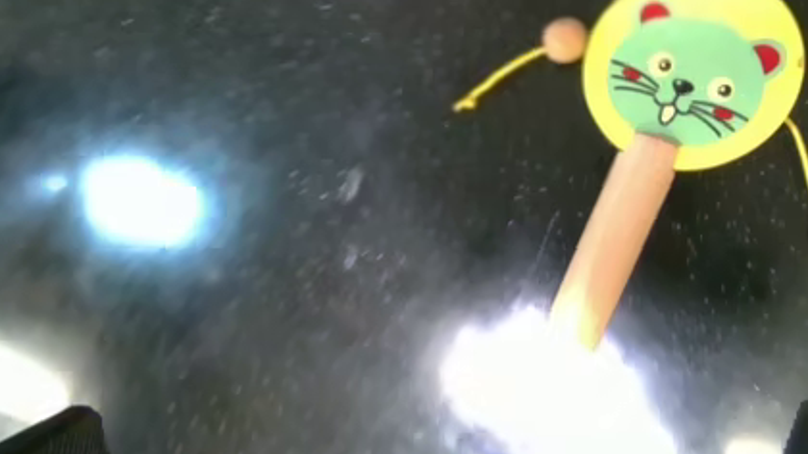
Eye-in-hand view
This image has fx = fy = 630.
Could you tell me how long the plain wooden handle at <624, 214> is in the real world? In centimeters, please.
5.4 centimeters
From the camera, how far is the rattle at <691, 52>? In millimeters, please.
152 millimeters
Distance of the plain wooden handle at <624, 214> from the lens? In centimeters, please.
15.8 centimeters
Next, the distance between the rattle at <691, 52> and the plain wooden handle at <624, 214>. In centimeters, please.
4.2 centimeters
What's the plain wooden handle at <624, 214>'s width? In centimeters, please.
1.4 centimeters
